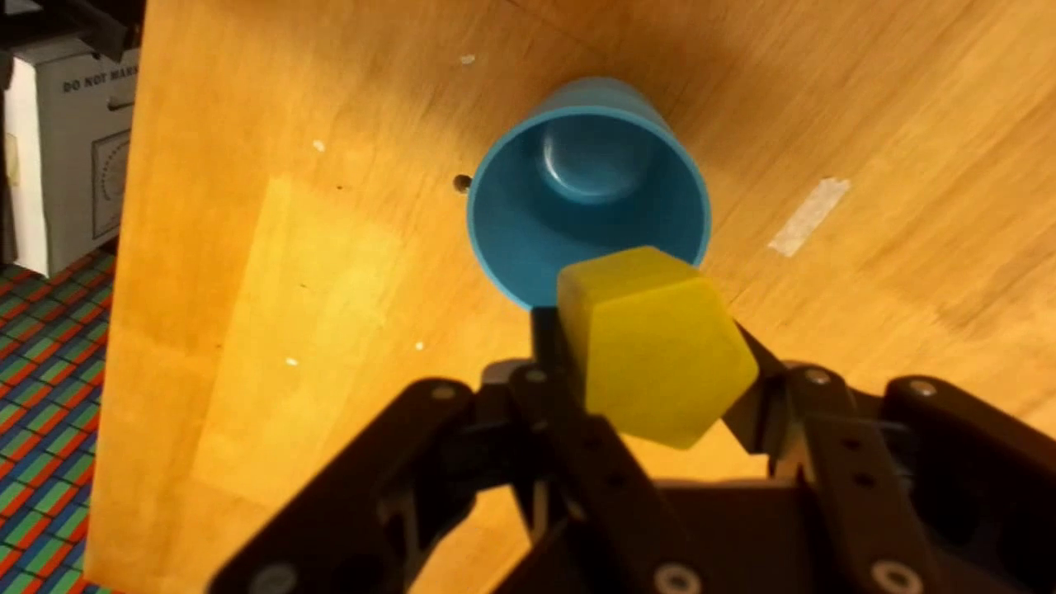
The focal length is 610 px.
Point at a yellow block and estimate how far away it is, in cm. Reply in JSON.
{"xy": [660, 351], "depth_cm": 13.0}
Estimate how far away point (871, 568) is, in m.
0.070
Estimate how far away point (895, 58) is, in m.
0.242
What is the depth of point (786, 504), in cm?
9.2
